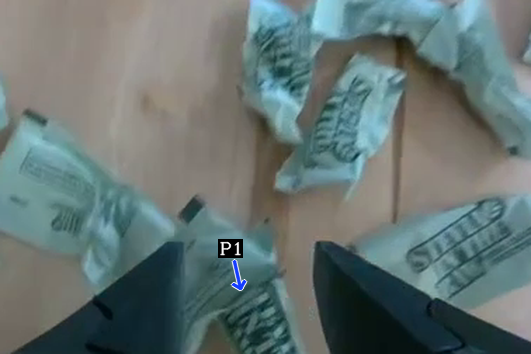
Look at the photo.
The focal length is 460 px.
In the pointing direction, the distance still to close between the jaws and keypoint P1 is 0.3 inches.
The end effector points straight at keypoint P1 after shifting 0.2 inches to the left and 0.5 inches down.
